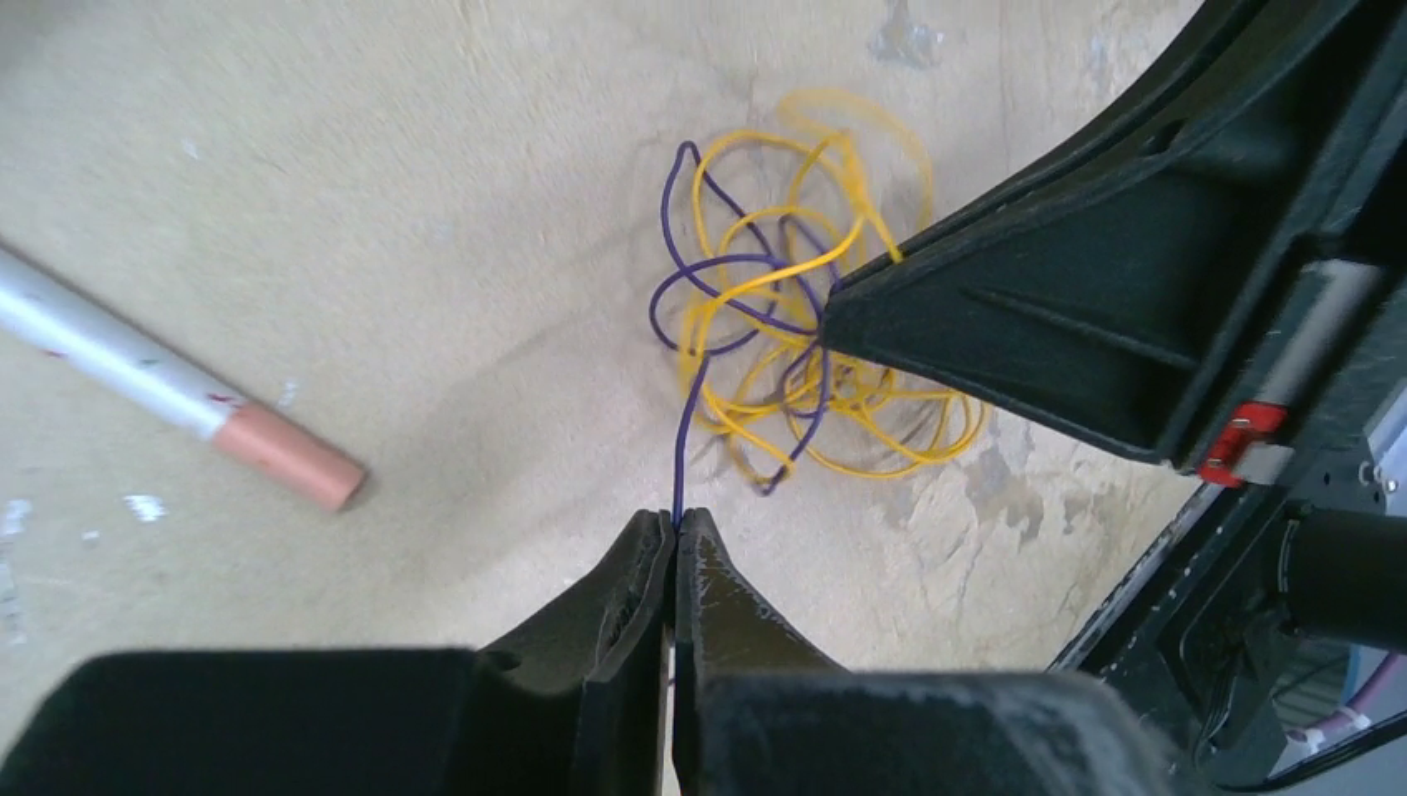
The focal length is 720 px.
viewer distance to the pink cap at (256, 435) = 0.160 metres
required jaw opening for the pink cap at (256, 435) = 0.012 metres
